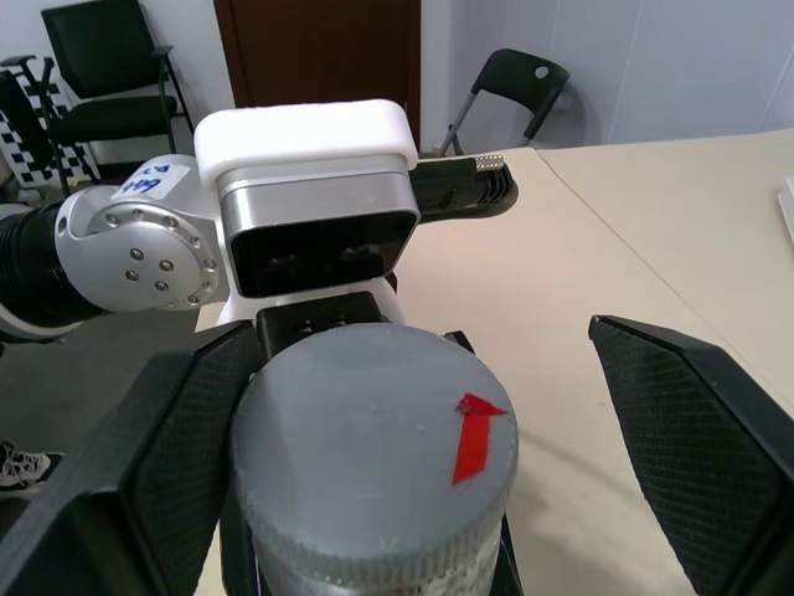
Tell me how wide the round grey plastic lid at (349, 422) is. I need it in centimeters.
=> 4
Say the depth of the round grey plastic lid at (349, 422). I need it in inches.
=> 3
